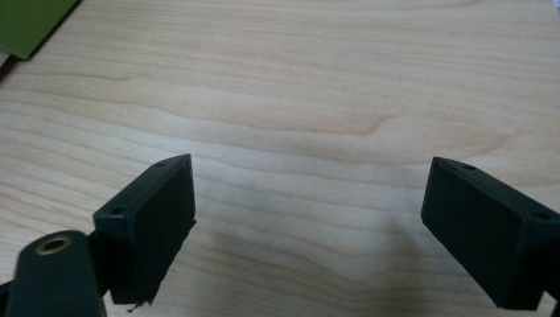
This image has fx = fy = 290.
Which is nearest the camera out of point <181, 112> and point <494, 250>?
point <494, 250>

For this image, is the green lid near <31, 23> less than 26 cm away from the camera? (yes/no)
Yes.

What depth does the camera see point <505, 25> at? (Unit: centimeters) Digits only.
15.8

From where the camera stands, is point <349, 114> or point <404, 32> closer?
point <349, 114>

